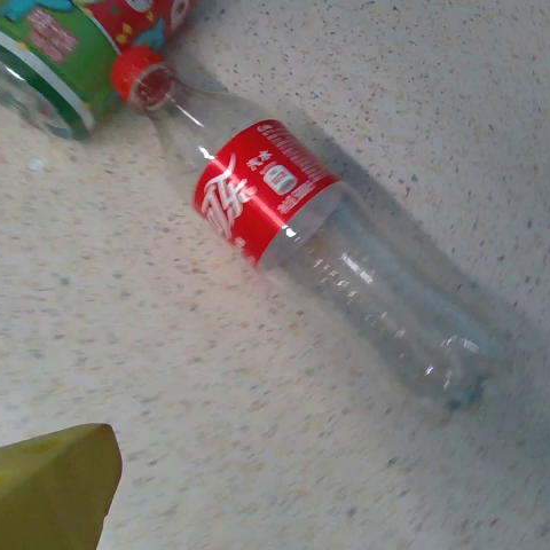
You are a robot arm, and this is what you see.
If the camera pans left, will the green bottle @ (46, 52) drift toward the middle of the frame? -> yes
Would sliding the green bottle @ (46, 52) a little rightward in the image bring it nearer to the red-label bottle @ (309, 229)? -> yes
